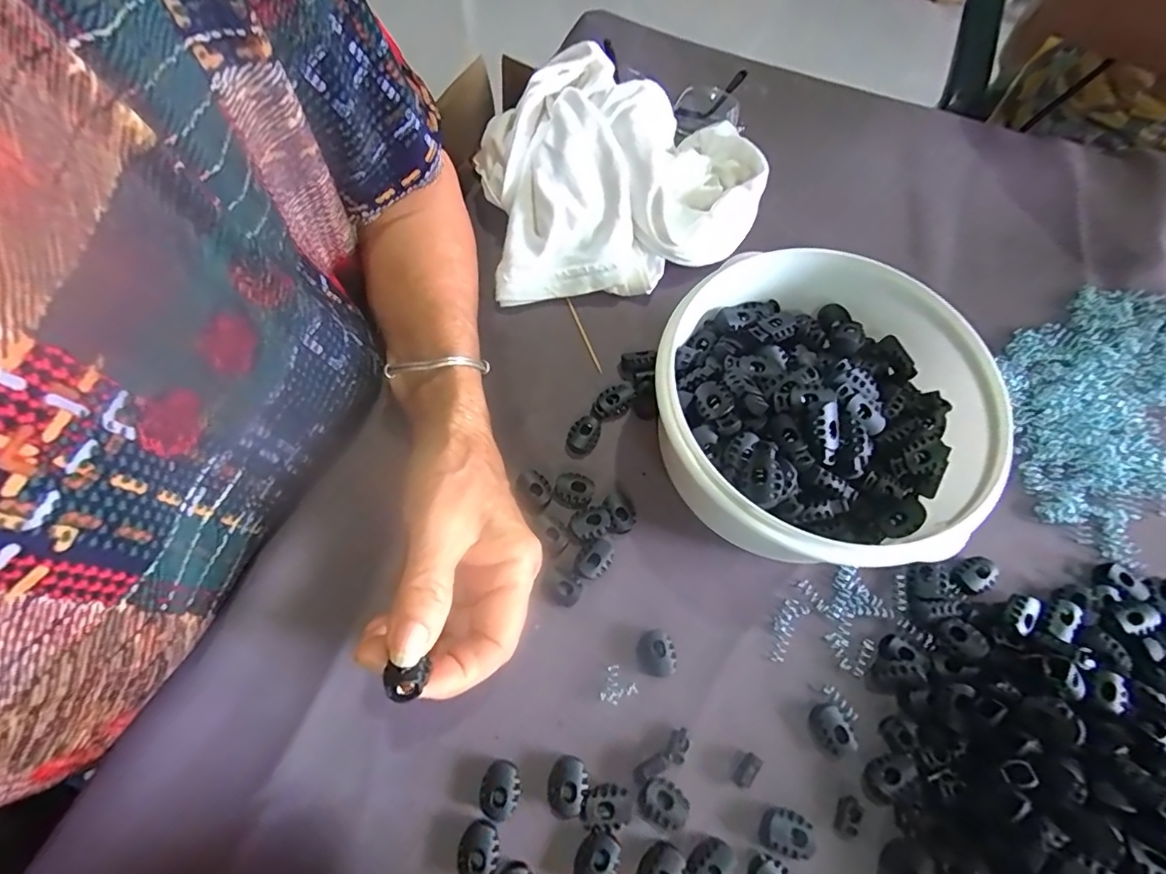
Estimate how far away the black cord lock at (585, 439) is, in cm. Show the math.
Edge pixels: (583, 416), (583, 458)
Actual span: about 2.5 cm
Span in pixels = 458 - 416 = 42 px
Focal length: about 520 px
Depth = focal length * actual span / span in pixels = 520 * 2.5 / 42 = 31.0 cm
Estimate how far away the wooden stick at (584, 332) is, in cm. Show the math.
Edge pixels: (566, 298), (601, 373)
Actual span: about 5.4 cm
Span in pixels = sqrt((601 - 566)^2 + (373 - 298)^2) = 83 px
Depth = focal length * actual span / span in pixels = 520 * 5.4 / 83 = 33.8 cm
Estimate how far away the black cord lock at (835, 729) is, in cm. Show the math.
Edge pixels: (815, 704), (847, 754)
Actual span: about 2.9 cm
Span in pixels = sqrt((847 - 815)^2 + (754 - 704)^2) = 59 px
Depth = focal length * actual span / span in pixels = 520 * 2.9 / 59 = 25.6 cm
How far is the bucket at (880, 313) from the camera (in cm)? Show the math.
Edge pixels: (658, 406), (1011, 406)
Actual span: about 18.8 cm
Span in pixels = 1011 - 658 = 353 px
Depth = focal length * actual span / span in pixels = 520 * 18.8 / 353 = 27.7 cm
